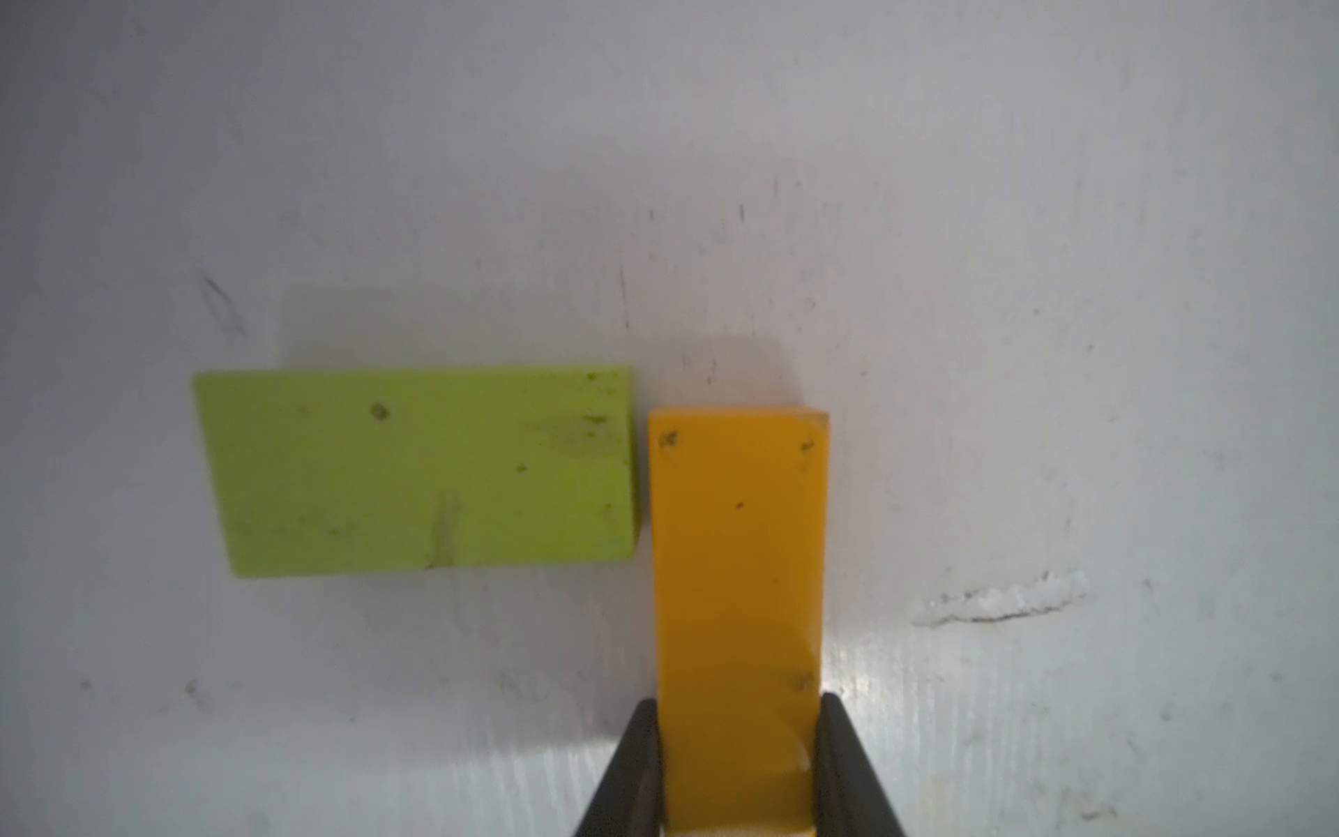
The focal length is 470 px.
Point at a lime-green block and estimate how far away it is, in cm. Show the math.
Pixel: (369, 469)
Edge pixels: (212, 475), (633, 458)
Size in pixels = √((633 - 212)² + (475 - 458)²) = 421 px
Real size ≈ 5.9 cm
Depth = focal length · real size / size in pixels = 470 · 5.9 / 421 = 6.6 cm
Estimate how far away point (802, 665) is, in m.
0.077
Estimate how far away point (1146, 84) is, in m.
0.081
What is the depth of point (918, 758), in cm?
10.3
